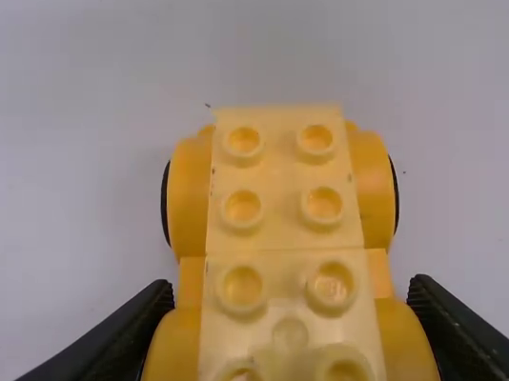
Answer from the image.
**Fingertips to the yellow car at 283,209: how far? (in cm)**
About 3.1 cm

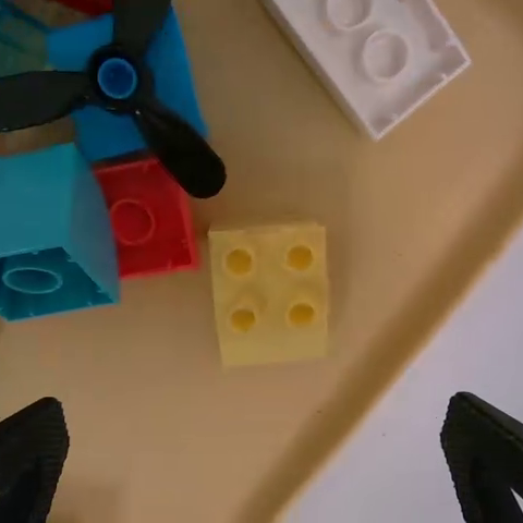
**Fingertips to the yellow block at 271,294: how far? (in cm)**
About 3.8 cm

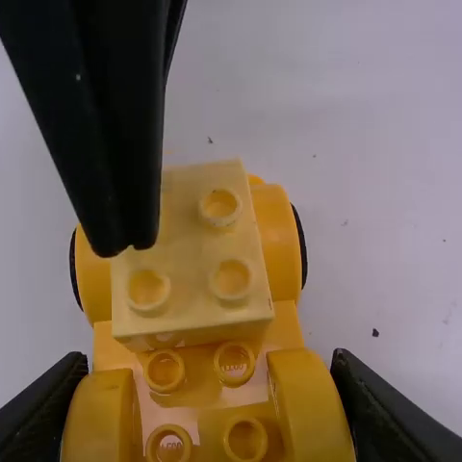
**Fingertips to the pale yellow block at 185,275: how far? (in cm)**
About 3.1 cm

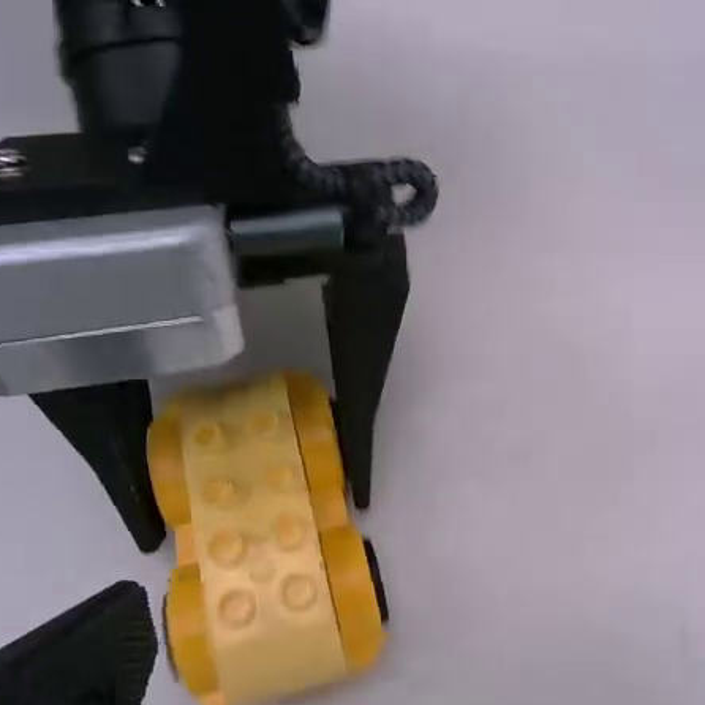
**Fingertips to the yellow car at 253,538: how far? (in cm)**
About 8.5 cm

